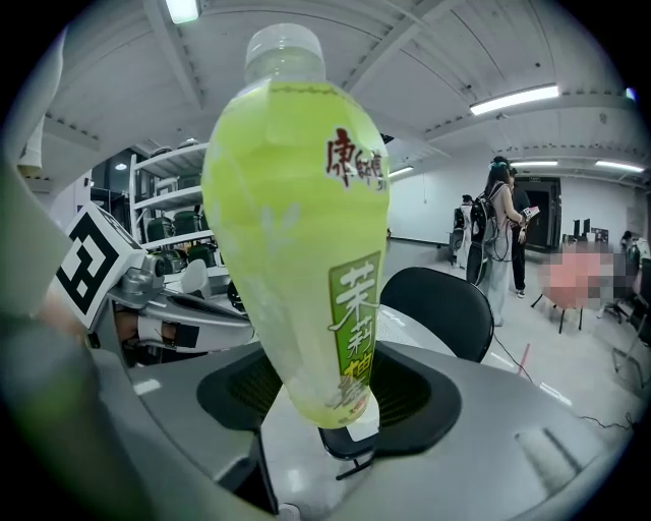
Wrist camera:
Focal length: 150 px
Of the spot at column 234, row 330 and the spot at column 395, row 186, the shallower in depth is the spot at column 234, row 330.
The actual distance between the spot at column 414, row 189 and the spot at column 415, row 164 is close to 79 cm.
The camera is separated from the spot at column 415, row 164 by 379 cm.
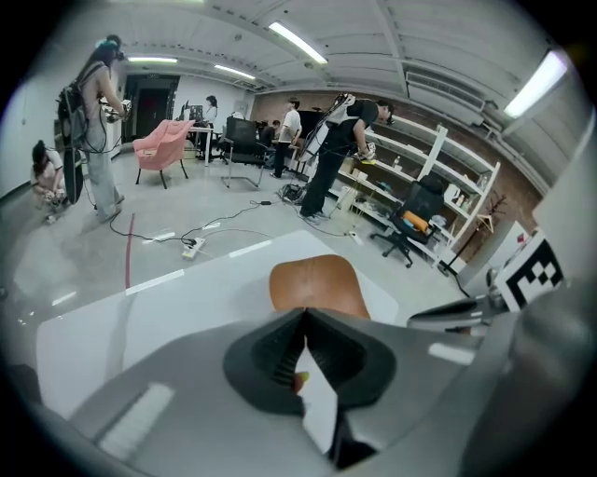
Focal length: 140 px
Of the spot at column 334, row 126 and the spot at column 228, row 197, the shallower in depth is the spot at column 334, row 126.
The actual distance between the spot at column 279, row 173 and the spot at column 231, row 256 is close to 281 cm.
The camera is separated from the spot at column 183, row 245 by 81 cm.
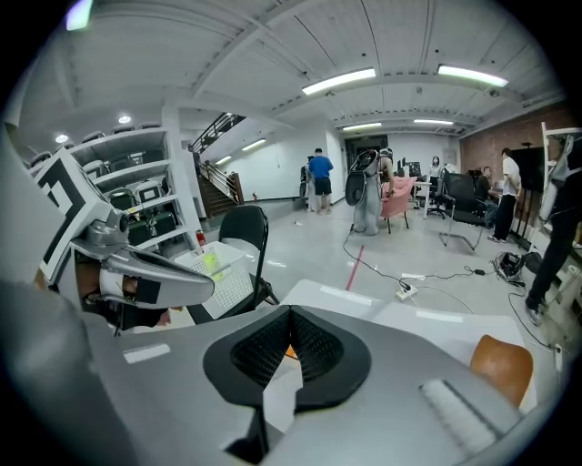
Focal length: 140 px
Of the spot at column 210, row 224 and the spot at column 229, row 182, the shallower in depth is the spot at column 210, row 224.
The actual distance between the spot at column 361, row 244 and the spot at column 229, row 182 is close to 488 cm.
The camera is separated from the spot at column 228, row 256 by 68 cm.
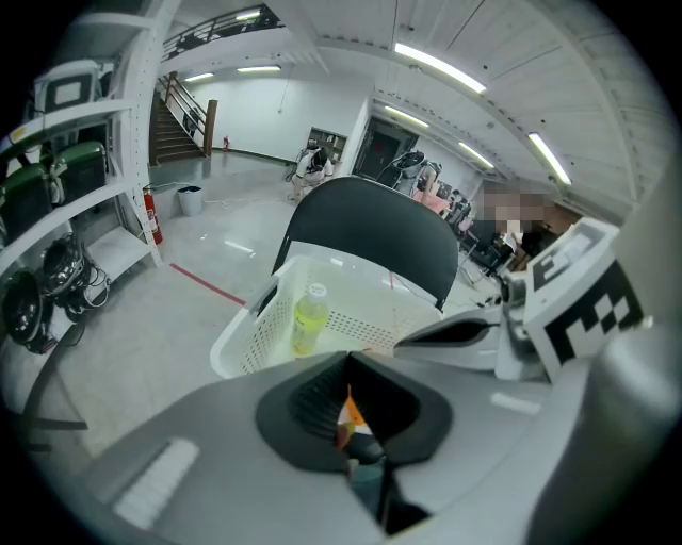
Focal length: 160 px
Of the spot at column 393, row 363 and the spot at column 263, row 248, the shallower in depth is the spot at column 393, row 363.
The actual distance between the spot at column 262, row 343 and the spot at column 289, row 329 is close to 13 cm.
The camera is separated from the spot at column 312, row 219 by 36 cm.
